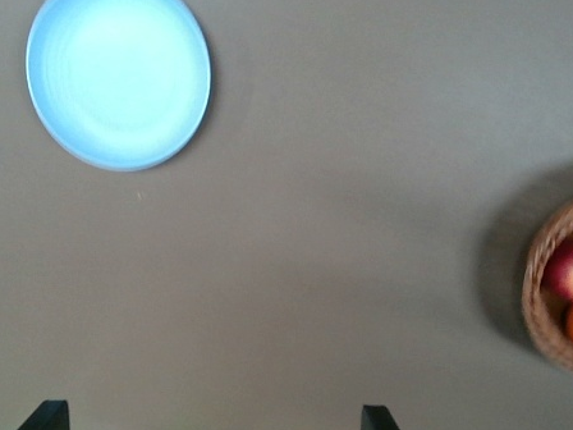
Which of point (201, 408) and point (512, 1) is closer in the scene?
point (512, 1)

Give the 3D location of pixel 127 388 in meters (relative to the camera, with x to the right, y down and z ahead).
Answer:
(-0.215, 0.234, 0.641)

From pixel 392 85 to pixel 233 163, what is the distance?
194mm

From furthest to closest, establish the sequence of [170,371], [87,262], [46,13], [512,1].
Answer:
[170,371] > [87,262] > [512,1] > [46,13]

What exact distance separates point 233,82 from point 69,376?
1.442 feet

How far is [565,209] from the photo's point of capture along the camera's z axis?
21.53 inches

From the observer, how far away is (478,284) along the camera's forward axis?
62.5 centimetres

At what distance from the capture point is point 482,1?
544 mm

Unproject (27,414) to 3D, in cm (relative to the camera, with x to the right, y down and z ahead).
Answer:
(-36.1, 27.7, 64.6)

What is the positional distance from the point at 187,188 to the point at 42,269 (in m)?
0.213

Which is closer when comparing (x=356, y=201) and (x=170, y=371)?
(x=356, y=201)

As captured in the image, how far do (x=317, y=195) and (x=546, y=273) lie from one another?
0.267 m

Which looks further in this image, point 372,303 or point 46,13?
point 372,303

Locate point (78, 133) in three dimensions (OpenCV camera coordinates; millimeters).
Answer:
(-233, -91, 544)

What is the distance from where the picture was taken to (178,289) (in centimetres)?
61.0

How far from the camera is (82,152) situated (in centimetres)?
54.4

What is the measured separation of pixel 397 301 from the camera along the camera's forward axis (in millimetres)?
625

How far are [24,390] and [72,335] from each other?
0.377 feet

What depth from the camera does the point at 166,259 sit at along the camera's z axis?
23.57 inches

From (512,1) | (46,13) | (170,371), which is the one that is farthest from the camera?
(170,371)

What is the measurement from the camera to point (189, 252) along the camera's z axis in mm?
598

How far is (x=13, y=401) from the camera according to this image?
25.19 inches

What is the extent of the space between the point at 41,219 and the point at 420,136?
0.456 meters
